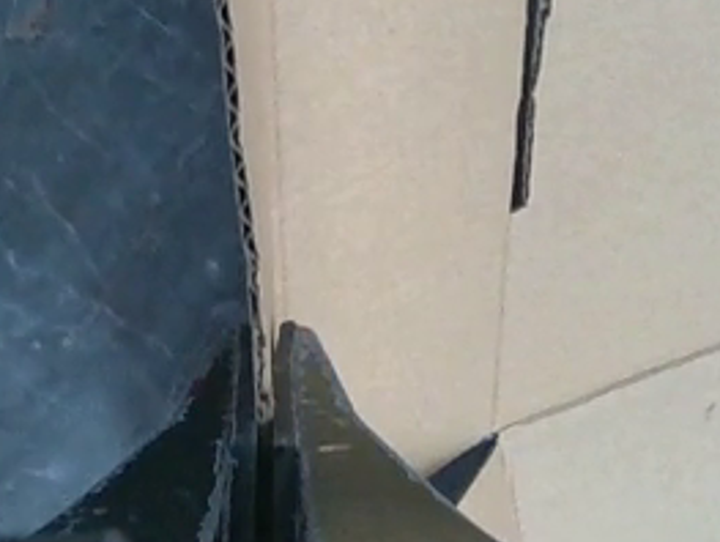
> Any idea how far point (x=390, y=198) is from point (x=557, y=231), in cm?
Approx. 5.4 centimetres.
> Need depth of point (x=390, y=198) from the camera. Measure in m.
Approx. 0.197 metres.
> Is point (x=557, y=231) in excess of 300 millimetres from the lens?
No.
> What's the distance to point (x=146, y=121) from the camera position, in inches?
Approx. 8.2 inches.
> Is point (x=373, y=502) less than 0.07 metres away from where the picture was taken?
No.
